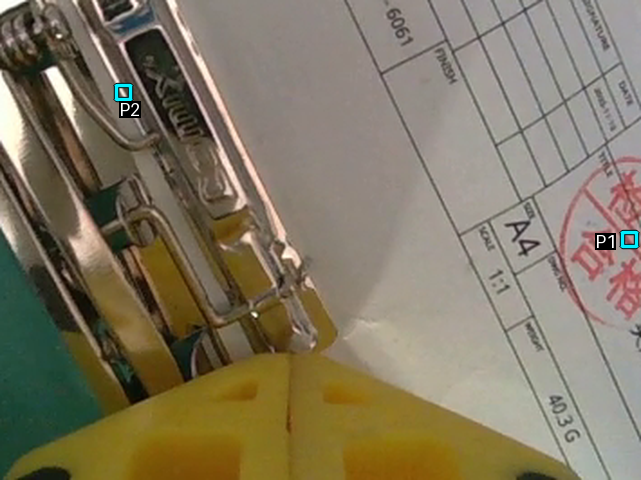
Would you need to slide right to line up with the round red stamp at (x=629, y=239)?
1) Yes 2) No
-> 1
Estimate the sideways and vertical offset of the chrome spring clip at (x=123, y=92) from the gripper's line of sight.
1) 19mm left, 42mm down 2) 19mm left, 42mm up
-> 2
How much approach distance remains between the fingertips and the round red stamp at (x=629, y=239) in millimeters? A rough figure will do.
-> 18mm
